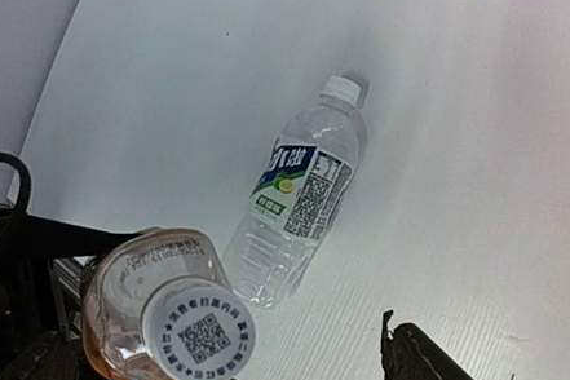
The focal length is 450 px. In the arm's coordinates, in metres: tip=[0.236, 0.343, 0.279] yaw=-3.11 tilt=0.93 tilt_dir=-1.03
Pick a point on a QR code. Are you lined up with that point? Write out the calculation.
QR code: at (203, 337)
Where the gripper would land if it went straight down: (422, 285)
Offset right in the image ≈ -0.018 m
Offset up in the image ≈ 0.002 m
Image right, in the arm's axes = (cos(yaw), sin(yaw)) = (cos(-3.11), sin(-3.11)) = (-1.000, -0.032)
Image up, in the arm's axes = (-sin(yaw), cos(yaw)) = (0.032, -1.000)
Move = offset right × image right + offset up × image up = -0.018 × (-1.000, -0.032) + 0.002 × (0.032, -1.000) = (0.018, -0.001) m
New position = tip + move = (0.236, 0.343) + (0.018, -0.001) = (0.254, 0.342) m
Length of the move = √(0.018² + (-0.001)²) = 0.018 m
Lined up (within 0.02 m)? 0.018 < 0.02, so yes
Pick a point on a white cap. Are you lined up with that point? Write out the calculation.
White cap: at (340, 88)
Where the gripper would land if it went straight down: (422, 285)
Offset right in the image ≈ -0.043 m
Offset up in the image ≈ 0.163 m
Image right, in the arm's axes = (cos(yaw), sin(yaw)) = (cos(-3.11), sin(-3.11)) = (-1.000, -0.032)
Image up, in the arm's axes = (-sin(yaw), cos(yaw)) = (0.032, -1.000)
Move = offset right × image right + offset up × image up = -0.043 × (-1.000, -0.032) + 0.163 × (0.032, -1.000) = (0.048, -0.162) m
New position = tip + move = (0.236, 0.343) + (0.048, -0.162) = (0.284, 0.181) m
Length of the move = √(0.048² + (-0.162)²) = 0.169 m
Lined up (within 0.02 m)? 0.169 ≥ 0.02, so no
